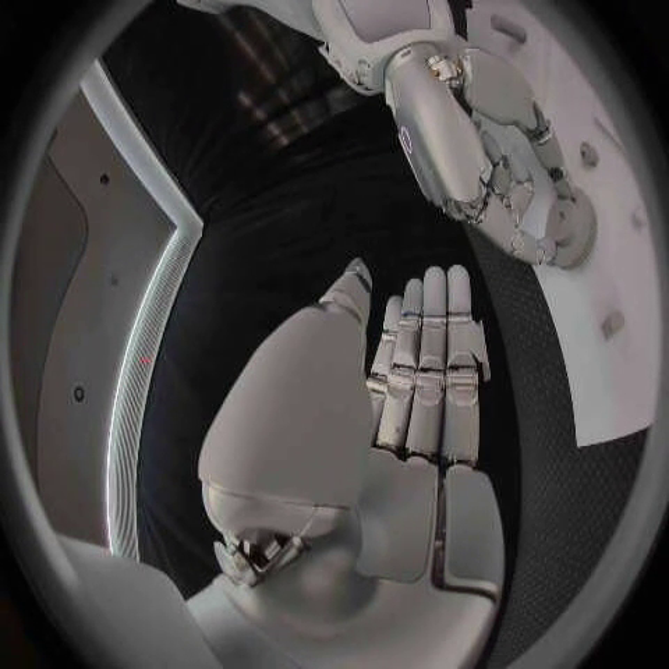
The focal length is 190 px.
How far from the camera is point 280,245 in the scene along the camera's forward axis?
1.037 meters

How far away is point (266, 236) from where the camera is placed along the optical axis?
1.108 m

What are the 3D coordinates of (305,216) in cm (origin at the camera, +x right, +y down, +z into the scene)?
(-19.2, -57.7, 105.0)

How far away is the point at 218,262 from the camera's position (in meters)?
1.201

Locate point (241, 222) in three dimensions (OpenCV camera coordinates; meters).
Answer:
(-0.748, -0.711, 1.266)

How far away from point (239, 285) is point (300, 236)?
44.2 centimetres

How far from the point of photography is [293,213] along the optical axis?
43.05 inches

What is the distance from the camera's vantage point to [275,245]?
1.052 m

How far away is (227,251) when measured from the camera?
1202mm

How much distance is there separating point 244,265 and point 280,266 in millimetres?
303

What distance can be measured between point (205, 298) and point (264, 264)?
0.515 meters

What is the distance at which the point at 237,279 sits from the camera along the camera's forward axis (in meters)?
1.069

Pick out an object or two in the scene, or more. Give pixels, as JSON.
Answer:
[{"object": "board", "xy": [615, 347]}, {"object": "gear", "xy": [565, 222]}]

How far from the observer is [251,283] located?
1018mm
